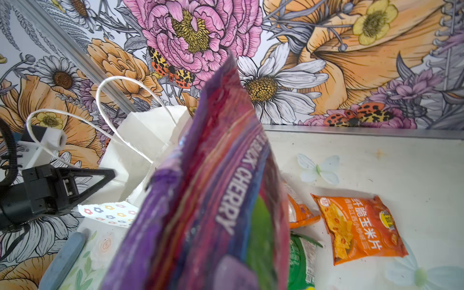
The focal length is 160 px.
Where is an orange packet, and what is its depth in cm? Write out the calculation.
Position in the image: (358, 220)
Edge pixels: (330, 234), (390, 214)
Size in pixels = sqrt((390 - 330)^2 + (234 - 214)^2) = 63 px
Real size ≈ 11.7 cm
Distance from the camera = focal length * real size / size in pixels = 160 * 11.7 / 63 = 29.7 cm
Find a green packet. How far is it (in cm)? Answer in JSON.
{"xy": [303, 245], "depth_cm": 31.1}
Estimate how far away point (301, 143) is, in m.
0.487
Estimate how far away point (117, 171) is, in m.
0.324
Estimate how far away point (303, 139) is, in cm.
49.4
